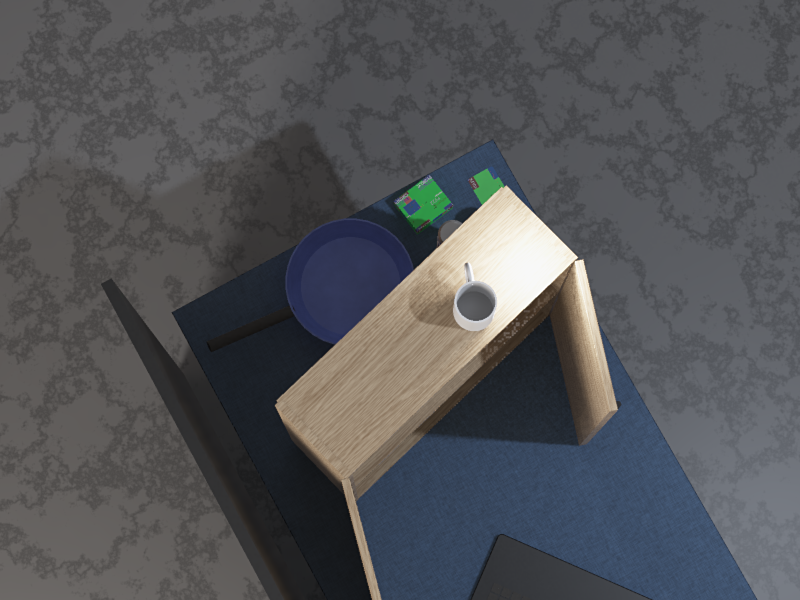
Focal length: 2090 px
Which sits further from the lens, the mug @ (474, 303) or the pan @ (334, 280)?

The pan

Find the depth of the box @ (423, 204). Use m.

3.90 m

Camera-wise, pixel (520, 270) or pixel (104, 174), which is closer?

Pixel (520, 270)

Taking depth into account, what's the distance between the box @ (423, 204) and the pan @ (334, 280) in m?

0.22 m

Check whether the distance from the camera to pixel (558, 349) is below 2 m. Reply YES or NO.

NO

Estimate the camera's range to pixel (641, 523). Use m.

3.83 m

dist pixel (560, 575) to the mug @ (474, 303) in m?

0.70 m

